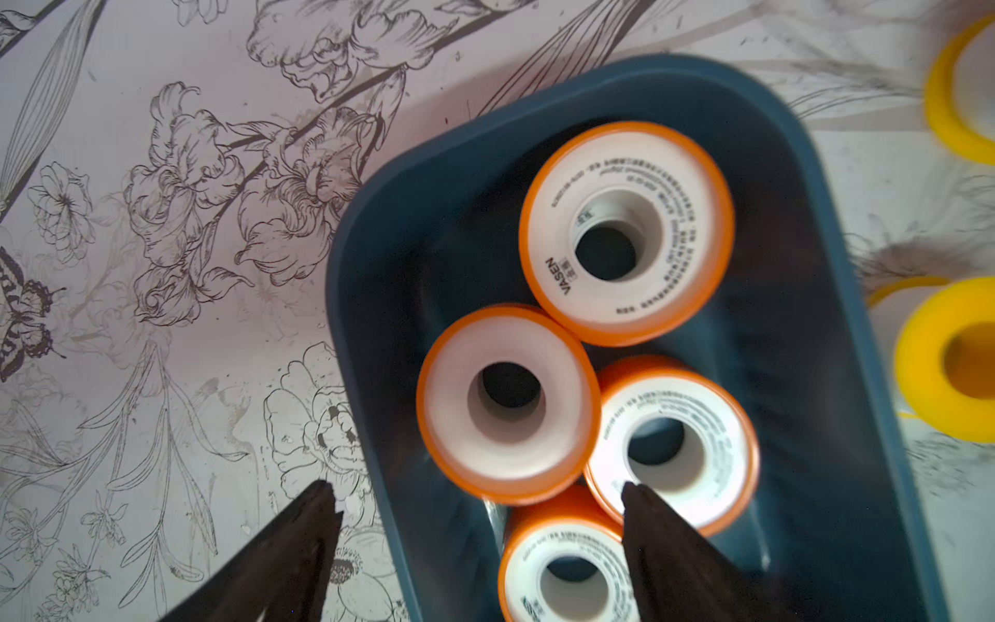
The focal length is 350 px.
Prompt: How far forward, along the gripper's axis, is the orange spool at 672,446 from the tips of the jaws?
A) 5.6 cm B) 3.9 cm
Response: A)

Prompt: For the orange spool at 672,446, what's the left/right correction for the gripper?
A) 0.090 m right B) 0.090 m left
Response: A)

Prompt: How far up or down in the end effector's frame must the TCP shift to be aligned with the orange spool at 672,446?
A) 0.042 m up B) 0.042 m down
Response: B)

